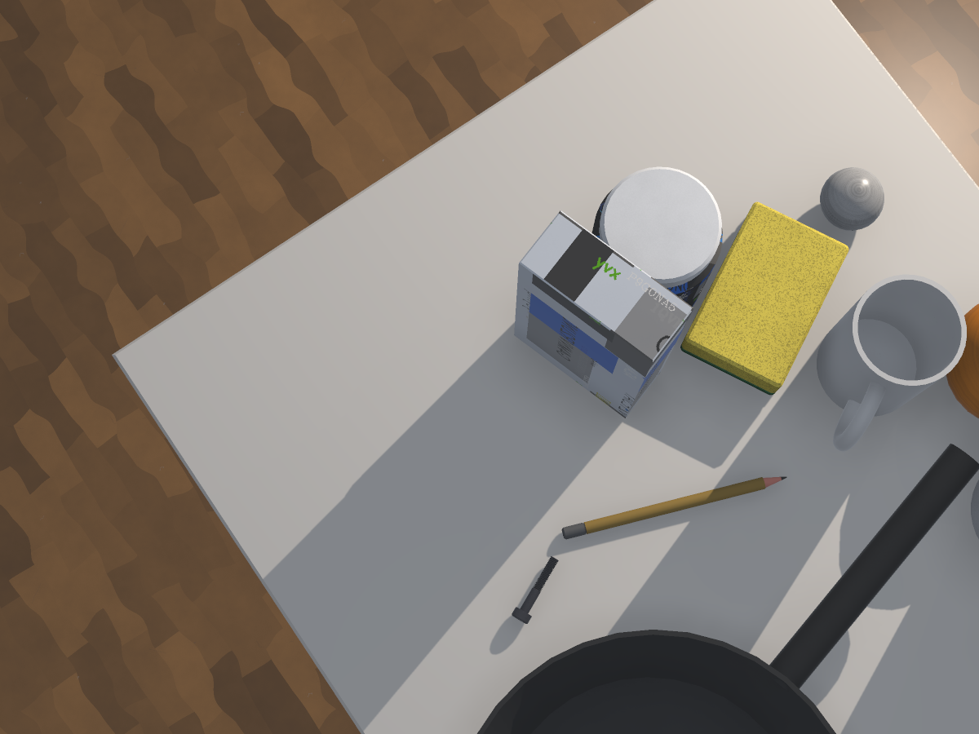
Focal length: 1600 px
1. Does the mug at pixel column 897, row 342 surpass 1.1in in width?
Yes
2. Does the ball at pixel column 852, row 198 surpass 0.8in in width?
Yes
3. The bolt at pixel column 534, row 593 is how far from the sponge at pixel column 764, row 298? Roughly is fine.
9in
